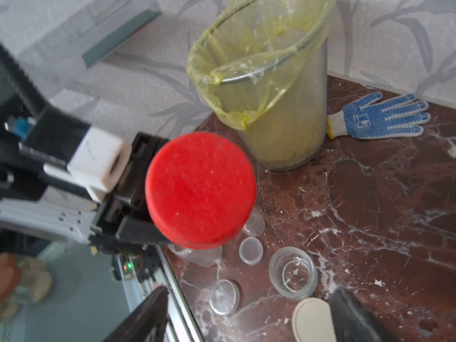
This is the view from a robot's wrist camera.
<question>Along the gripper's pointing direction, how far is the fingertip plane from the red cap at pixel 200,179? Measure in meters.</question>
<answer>Close to 0.038 meters.</answer>
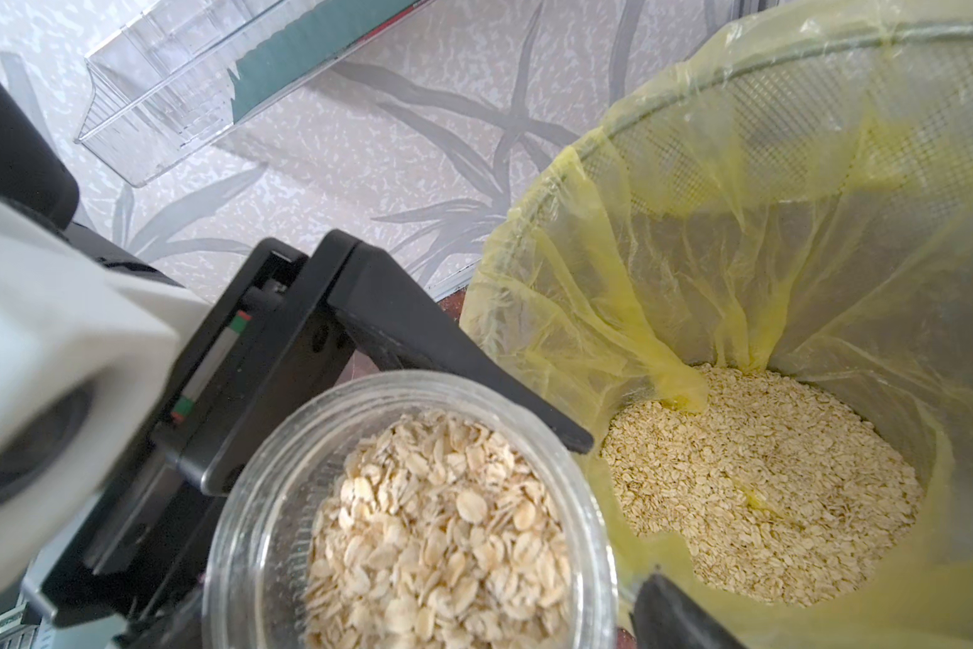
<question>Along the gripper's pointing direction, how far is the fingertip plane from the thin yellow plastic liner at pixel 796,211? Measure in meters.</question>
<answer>Close to 0.204 meters.</answer>
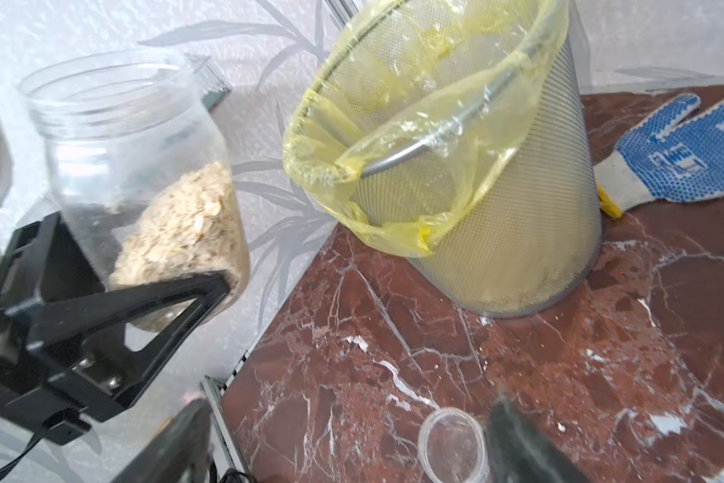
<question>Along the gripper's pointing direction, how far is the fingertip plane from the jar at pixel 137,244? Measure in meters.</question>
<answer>Close to 0.084 meters.</answer>
